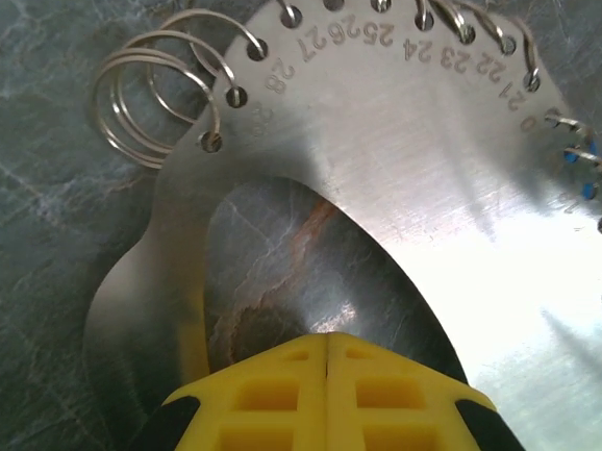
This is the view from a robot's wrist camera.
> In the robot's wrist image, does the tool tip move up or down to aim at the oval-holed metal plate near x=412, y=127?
Up
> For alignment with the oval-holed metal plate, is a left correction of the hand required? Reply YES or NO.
NO
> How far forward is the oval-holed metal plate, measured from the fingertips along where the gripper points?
14 millimeters
